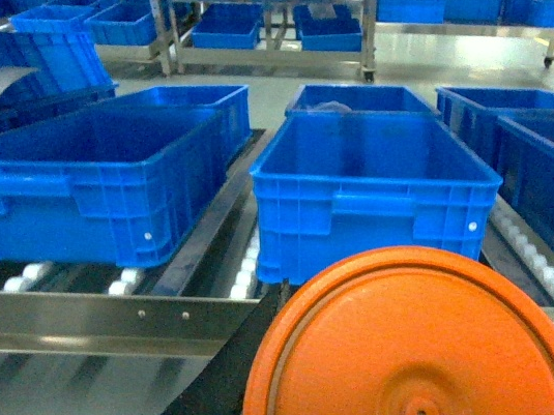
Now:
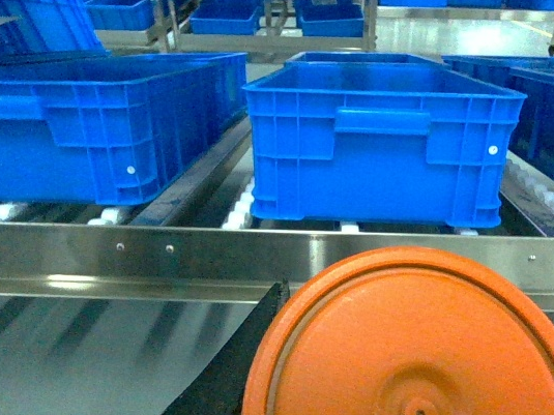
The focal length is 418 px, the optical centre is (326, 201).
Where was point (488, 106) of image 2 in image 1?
[467, 191]
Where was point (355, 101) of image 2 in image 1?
[350, 187]
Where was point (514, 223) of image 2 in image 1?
hidden
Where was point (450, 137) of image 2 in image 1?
[435, 216]
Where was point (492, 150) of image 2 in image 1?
[472, 226]
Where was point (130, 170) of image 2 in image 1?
[148, 236]
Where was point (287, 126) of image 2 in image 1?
[289, 207]
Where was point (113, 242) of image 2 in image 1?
[134, 310]
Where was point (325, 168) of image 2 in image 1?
[323, 240]
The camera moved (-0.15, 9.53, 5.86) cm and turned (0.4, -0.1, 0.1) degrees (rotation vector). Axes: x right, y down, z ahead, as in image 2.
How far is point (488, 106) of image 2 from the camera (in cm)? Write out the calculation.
Same point in image 1: (467, 191)
Lens distortion: small
Corrected for the turn = (467, 191) rotated by (-0.4, 0.1, -0.1) degrees = (468, 194)
Parallax in y = 194 - 106 = 88 px
Pixels from centre = 194 - 201 = -7 px
Depth = (focal length · move down - pixels from centre · move ahead) / parallax = (418 · 9.53 - (-7) · 5.86) / 88 = (3983.54 - (-41.02)) / 88 = 4024.56 / 88 = 45.7 cm
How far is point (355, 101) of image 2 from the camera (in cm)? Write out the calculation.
Same point in image 1: (350, 187)
Lens distortion: small
Corrected for the turn = (350, 187) rotated by (-0.4, 0.1, -0.1) degrees = (351, 190)
Parallax in y = 190 - 101 = 89 px
Pixels from centre = 190 - 201 = -11 px
Depth = (focal length · move down - pixels from centre · move ahead) / parallax = (418 · 9.53 - (-11) · 5.86) / 89 = (3983.54 - (-64.46)) / 89 = 4048 / 89 = 45.5 cm
